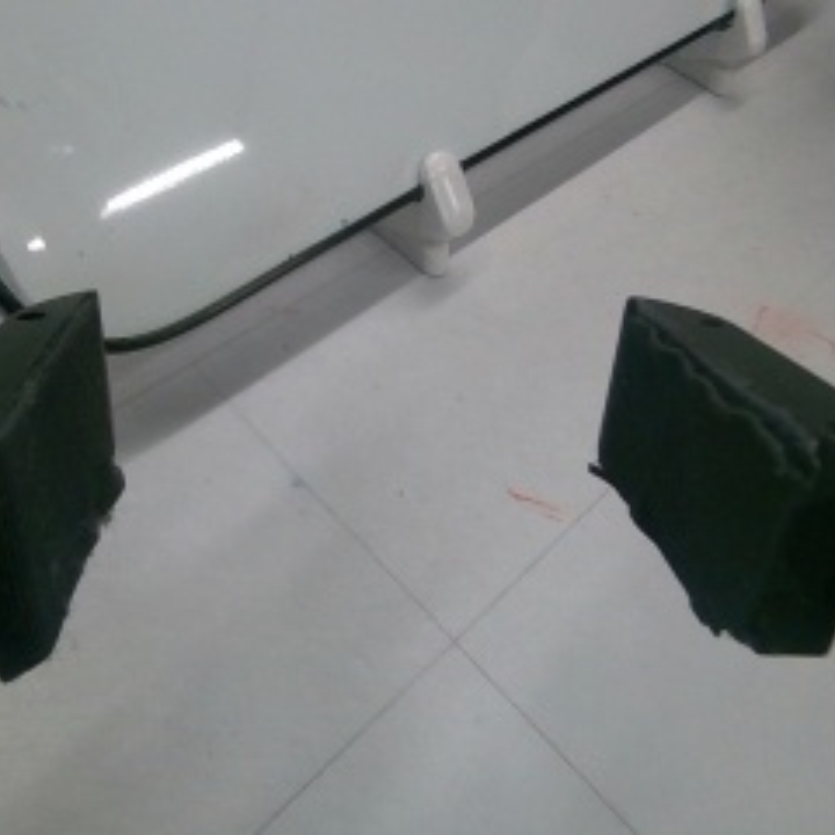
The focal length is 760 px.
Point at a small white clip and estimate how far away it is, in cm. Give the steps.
Position in the image: (429, 224)
Opposite edges: (406, 254), (463, 175)
Span in the image = sqrt((463 - 406)^2 + (254 - 175)^2) = 97 px
Real span: about 2.8 cm
Distance from the camera = focal length * real span / span in the image = 760 * 2.8 / 97 = 21.9 cm
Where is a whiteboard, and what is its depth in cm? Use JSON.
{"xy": [161, 140], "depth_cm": 15.6}
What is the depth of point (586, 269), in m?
0.233
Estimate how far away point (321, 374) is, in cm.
19.7
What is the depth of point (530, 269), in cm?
23.0
